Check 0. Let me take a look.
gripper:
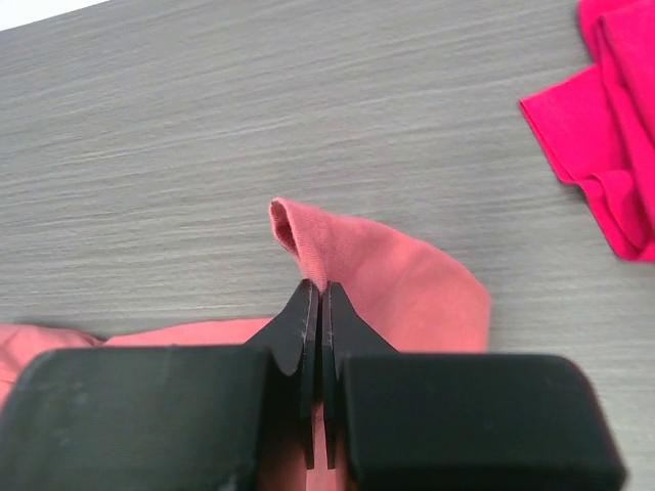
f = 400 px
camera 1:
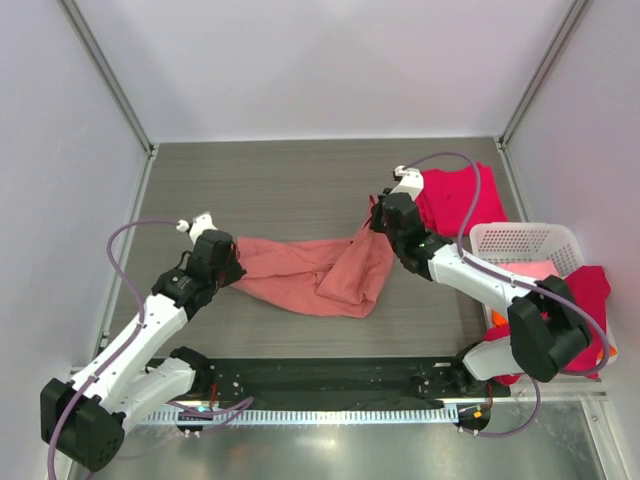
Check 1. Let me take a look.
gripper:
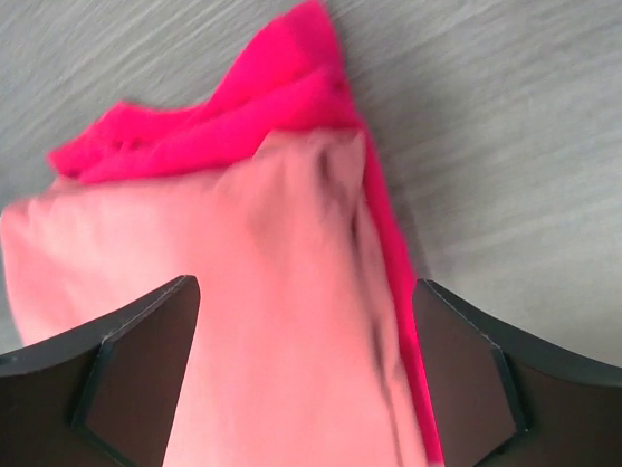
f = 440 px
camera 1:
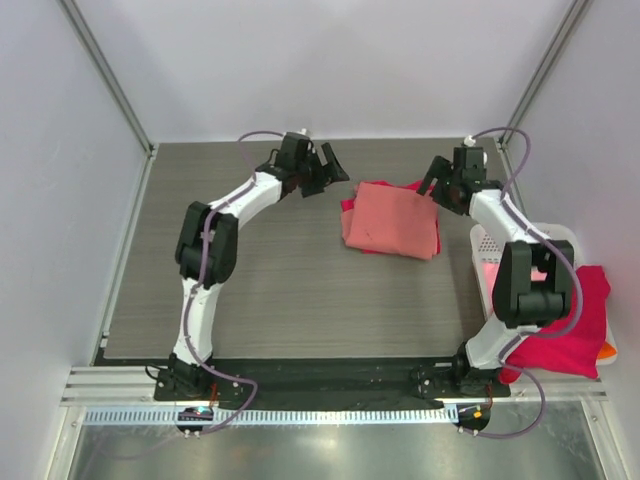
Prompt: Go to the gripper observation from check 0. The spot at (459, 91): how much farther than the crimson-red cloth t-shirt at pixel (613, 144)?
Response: I'd say 0.051 metres.

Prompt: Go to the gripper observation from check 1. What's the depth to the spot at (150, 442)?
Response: 0.108 metres.

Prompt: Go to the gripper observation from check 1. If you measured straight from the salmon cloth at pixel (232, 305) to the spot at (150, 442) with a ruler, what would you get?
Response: They're about 0.100 metres apart.

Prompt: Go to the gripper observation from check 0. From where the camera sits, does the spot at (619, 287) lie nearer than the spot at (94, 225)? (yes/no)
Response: Yes.

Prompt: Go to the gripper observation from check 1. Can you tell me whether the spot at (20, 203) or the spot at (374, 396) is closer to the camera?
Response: The spot at (374, 396), it seems.

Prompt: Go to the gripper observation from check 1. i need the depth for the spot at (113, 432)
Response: Roughly 0.088 metres.

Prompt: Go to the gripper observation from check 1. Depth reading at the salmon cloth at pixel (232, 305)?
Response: Depth: 0.207 metres.

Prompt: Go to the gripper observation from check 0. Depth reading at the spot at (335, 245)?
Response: Roughly 0.165 metres.

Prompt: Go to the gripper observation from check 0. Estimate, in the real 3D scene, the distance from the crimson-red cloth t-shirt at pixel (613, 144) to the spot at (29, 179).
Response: Estimated: 0.542 metres.

